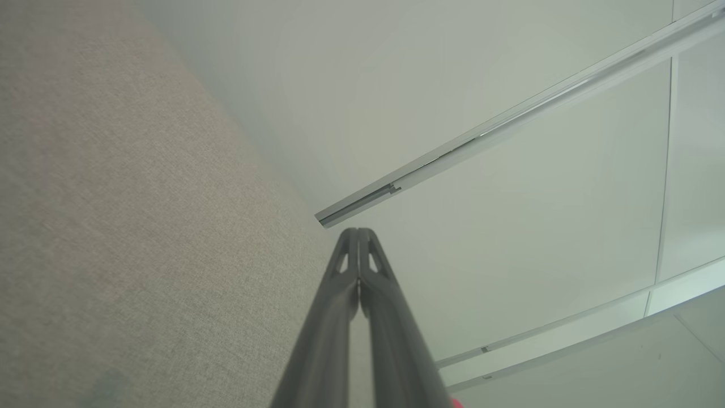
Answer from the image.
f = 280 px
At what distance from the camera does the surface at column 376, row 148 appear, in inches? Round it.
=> Approximately 28 in.
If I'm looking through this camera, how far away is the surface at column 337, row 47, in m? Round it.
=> Approximately 0.58 m.
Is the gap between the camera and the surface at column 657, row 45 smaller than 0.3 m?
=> No.
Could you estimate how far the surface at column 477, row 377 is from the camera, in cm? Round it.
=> Approximately 136 cm.
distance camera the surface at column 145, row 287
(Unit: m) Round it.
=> Approximately 0.17 m.
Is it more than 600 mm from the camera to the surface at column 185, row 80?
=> No.
